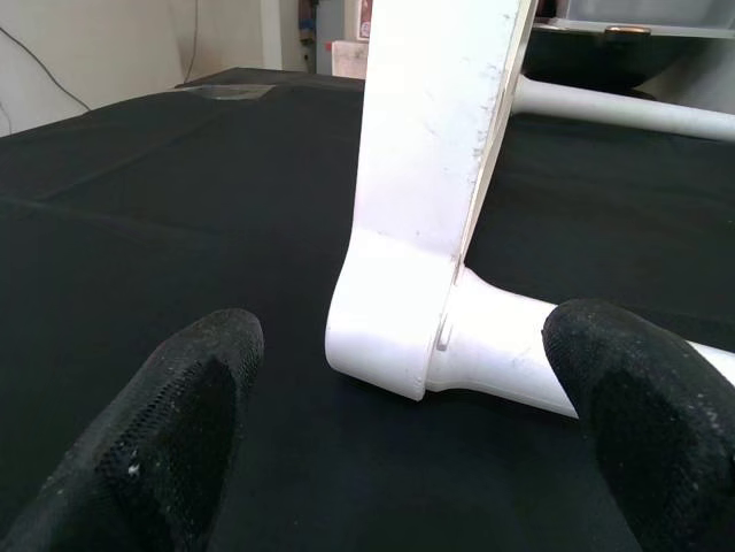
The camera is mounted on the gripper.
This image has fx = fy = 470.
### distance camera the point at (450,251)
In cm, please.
17.6

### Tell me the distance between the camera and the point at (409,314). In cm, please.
18.0

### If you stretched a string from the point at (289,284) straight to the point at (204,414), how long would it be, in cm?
21.9

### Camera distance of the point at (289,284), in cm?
29.0

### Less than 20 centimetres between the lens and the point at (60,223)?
no

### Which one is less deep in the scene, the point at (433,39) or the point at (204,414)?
point at (204,414)

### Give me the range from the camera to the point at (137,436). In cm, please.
6.2

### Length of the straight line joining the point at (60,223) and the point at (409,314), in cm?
31.5

